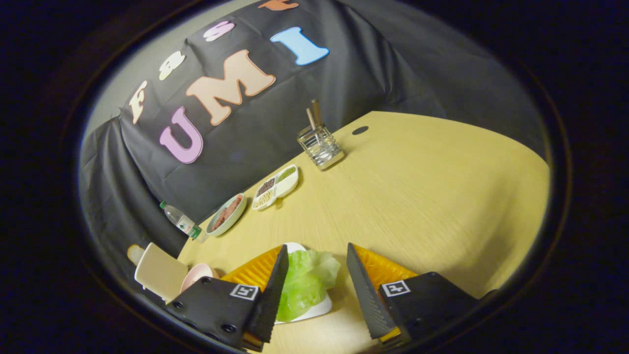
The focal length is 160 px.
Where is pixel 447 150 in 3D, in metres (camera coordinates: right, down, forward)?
(0.208, -0.061, 0.192)

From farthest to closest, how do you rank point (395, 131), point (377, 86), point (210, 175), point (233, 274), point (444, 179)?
point (210, 175) > point (377, 86) > point (395, 131) > point (444, 179) > point (233, 274)

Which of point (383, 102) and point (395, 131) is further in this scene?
point (383, 102)

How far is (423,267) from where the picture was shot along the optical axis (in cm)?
9.9

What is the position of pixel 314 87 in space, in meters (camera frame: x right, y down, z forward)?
(-0.019, -0.503, 0.612)

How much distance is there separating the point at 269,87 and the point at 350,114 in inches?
15.96

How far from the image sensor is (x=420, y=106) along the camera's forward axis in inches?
24.76

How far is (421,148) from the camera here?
9.52 inches

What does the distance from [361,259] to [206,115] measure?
35.16 inches

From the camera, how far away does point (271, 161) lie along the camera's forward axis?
0.767 metres

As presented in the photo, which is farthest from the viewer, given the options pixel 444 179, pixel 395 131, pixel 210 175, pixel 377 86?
pixel 210 175

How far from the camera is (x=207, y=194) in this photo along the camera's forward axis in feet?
2.579

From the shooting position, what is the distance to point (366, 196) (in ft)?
0.754

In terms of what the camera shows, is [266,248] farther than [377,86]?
No

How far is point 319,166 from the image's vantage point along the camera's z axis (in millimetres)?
391

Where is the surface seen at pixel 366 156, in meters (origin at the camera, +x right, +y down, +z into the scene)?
(0.105, -0.069, 0.338)

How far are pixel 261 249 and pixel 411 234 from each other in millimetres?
243

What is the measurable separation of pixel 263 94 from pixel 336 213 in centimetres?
69.5

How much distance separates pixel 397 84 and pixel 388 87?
0.067 meters

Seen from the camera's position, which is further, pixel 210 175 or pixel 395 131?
pixel 210 175

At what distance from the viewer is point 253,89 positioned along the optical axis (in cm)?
57.8

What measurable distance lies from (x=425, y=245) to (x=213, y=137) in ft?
2.948

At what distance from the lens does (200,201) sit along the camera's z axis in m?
0.790
